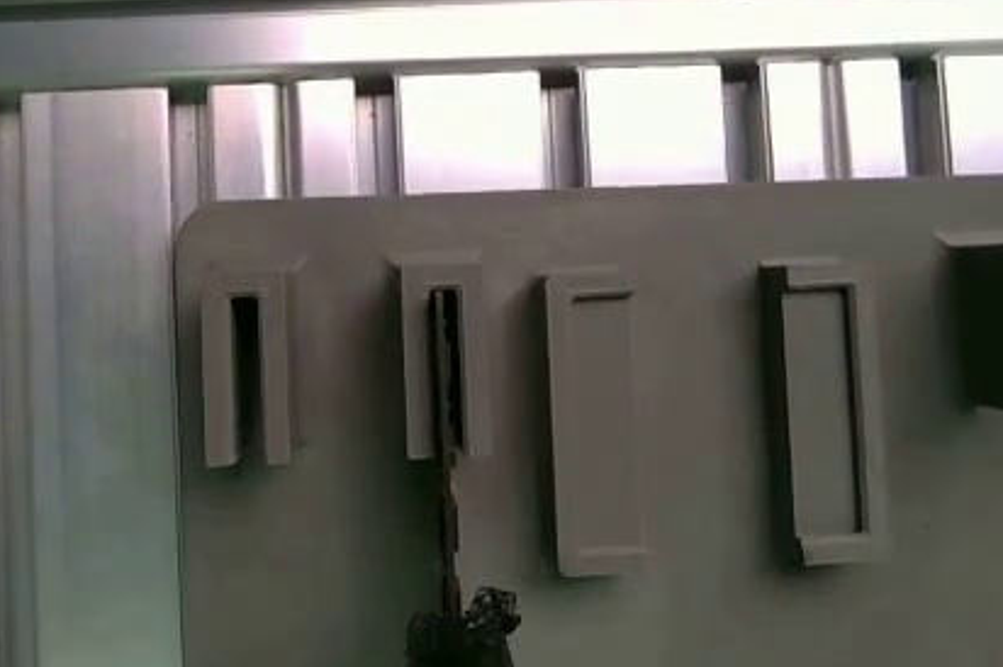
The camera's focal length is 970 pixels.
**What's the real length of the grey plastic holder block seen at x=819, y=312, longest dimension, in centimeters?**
6 cm

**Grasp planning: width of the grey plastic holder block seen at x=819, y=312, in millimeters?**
21 mm

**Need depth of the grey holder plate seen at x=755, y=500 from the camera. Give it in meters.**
0.20 m

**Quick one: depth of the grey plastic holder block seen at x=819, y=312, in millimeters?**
190 mm

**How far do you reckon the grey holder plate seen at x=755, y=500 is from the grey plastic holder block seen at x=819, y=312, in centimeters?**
4 cm

